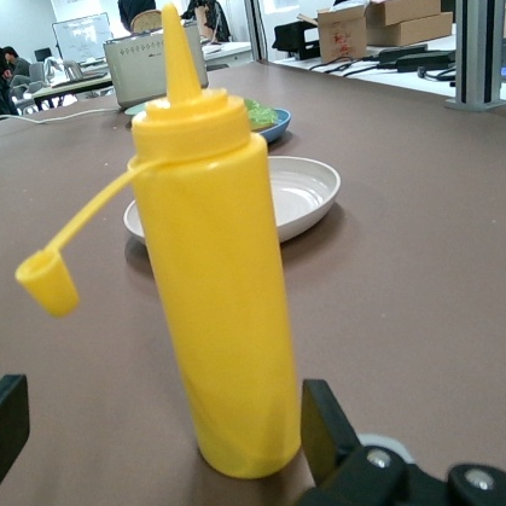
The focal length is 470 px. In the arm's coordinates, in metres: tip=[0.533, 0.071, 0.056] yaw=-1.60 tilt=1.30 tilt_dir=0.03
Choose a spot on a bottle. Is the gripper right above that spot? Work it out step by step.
Bottle: at (215, 289)
Where the gripper would land: (204, 503)
Offset right in the picture ≈ 0.023 m
Offset up in the picture ≈ 0.006 m
Picture right, in the arm's axes = (cos(yaw), sin(yaw)) = (cos(-1.60), sin(-1.60)) = (-0.029, -1.000)
Picture up, in the arm's axes = (-sin(yaw), cos(yaw)) = (1.000, -0.029)
Move = offset right × picture right + offset up × picture up = 0.023 × (-0.029, -1.000) + 0.006 × (1.000, -0.029) = (0.005, -0.023) m
Goal = tip + move = (0.533, 0.071) + (0.005, -0.023) = (0.538, 0.048) m
Distance to move = √(0.005² + (-0.023)²) = 0.024 m
Lined up (within 0.02 m)? 0.024 ≥ 0.02, so no
